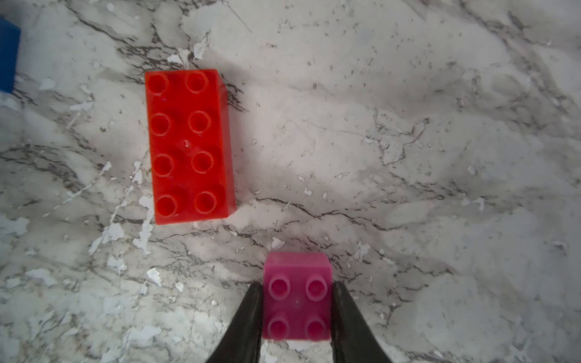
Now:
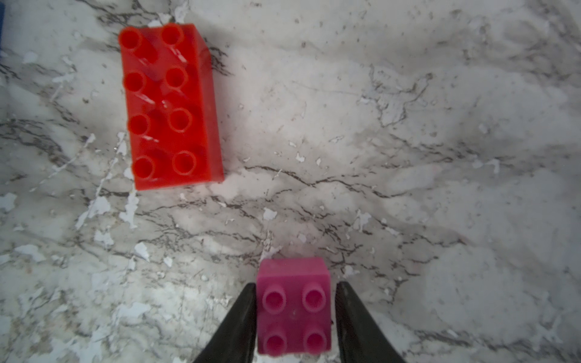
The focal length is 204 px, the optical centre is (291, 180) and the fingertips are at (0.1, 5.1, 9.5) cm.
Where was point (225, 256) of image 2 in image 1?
[234, 282]
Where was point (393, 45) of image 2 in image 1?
[395, 90]
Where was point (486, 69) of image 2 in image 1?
[476, 116]
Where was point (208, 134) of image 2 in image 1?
[226, 173]
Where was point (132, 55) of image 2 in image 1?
[158, 99]
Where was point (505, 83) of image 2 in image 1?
[491, 130]
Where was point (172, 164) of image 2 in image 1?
[193, 203]
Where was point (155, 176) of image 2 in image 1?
[176, 213]
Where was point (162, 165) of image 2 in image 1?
[184, 203]
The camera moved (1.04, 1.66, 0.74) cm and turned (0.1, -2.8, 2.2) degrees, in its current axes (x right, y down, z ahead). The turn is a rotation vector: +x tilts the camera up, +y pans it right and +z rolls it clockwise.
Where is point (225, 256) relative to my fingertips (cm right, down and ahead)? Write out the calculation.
Same point in image 1: (234, 282)
Lens distortion: small
With the camera's turn undone = (234, 282) rotated by (-0.1, 2.8, -2.2) degrees = (248, 283)
Disparity in y = 283 - 256 = 27 px
Pixels from centre = 283 - 180 = 103 px
Depth = (focal length * move down - pixels from centre * move ahead) / disparity = (204 * 1.66 - 103 * 0.74) / 27 = (338.64 - 76.22) / 27 = 262.42 / 27 = 9.7 cm
Right of the camera ~ -3.2 cm
Down from the camera ~ 3.4 cm
Offset = (right, down, depth) - fingertips = (-3.2, 3.4, 9.7) - (0.1, 5.1, 9.5) = (-3.3, -1.7, 0.2) cm
If I closed now, would that point be between the fingertips? maybe
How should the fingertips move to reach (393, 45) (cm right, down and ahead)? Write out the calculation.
Same point in image 1: (395, 90)
Lens distortion: small
With the camera's turn undone = (395, 90) rotated by (-0.1, 2.8, -2.2) degrees = (404, 84)
Disparity in y = 84 - 45 = 39 px
Pixels from centre = 84 - 180 = -96 px
Depth = (focal length * move down - pixels from centre * move ahead) / disparity = (204 * 1.66 - (-96) * 0.74) / 39 = (338.64 - (-71.04)) / 39 = 409.68 / 39 = 10.5 cm
Right of the camera ~ 5.2 cm
Down from the camera ~ -6.5 cm
Offset = (right, down, depth) - fingertips = (5.2, -6.5, 10.5) - (0.1, 5.1, 9.5) = (5.1, -11.6, 1.0) cm
If I closed now, would that point be between the fingertips? no
